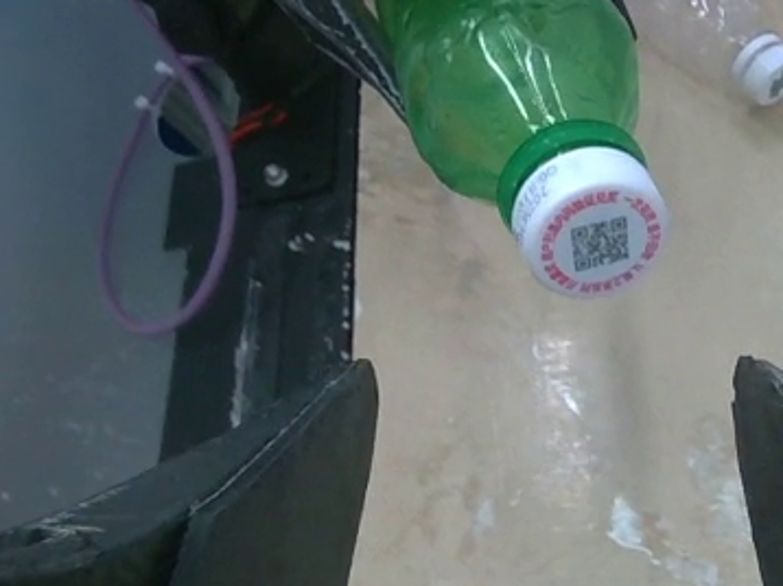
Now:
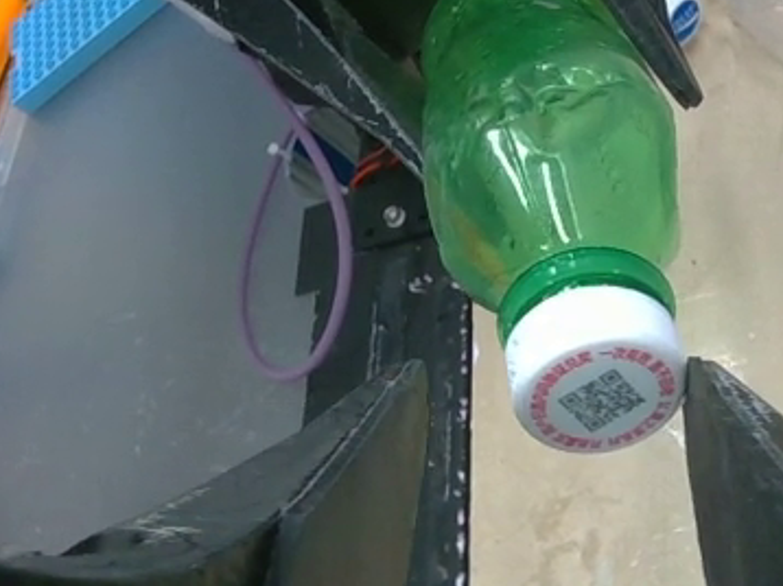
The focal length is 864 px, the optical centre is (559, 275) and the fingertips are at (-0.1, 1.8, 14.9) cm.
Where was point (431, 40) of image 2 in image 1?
out of view
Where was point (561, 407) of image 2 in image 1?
[567, 245]
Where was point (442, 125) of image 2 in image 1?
[432, 27]
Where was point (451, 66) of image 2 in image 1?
out of view
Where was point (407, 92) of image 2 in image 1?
[365, 13]
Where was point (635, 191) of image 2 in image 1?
[609, 82]
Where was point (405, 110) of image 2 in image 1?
[371, 24]
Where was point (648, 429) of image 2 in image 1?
[626, 282]
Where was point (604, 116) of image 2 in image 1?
[580, 24]
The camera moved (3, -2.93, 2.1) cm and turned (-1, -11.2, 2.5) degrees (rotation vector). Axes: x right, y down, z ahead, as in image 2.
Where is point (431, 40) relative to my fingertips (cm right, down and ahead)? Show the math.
Match in image 1: out of view, so can't triangulate
Depth by eye ≈ 22.9 cm
Right of the camera = (x - centre x) × depth / focal length = (431 - 559) × 22.9 / 864 = -3.4 cm
Down from the camera = (y - centre y) × depth / focal length = (40 - 275) × 22.9 / 864 = -6.2 cm
From the fingertips = (right, down, depth) - fingertips = (-3.4, -6.2, 22.9) - (-0.1, 1.8, 14.9) = (-3.3, -8.0, 8.0) cm
Between the fingers? no
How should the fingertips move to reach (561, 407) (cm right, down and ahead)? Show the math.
Match in image 1: (567, 245)
Lens distortion: small
With the camera's turn undone = (567, 245) rotated by (1, 11.2, -2.5) degrees = (737, 225)
Disparity in y = 225 - 407 = -182 px
Pixels from centre = 225 - 275 = -50 px
Depth = (focal length × move down - pixels from centre × move ahead) / disparity = (864 × (-2.93) - (-50) × 2.1) / (-182) = (-2531.52 - (-105)) / (-182) = -2426.52 / (-182) = 13.3 cm
Right of the camera = (x - centre x) × depth / focal length = (561 - 559) × 13.3 / 864 = 0.0 cm
Down from the camera = (y - centre y) × depth / focal length = (407 - 275) × 13.3 / 864 = 2.0 cm
From the fingertips = (right, down, depth) - fingertips = (0.0, 2.0, 13.3) - (-0.1, 1.8, 14.9) = (0.1, 0.2, -1.6) cm
Between the fingers? maybe
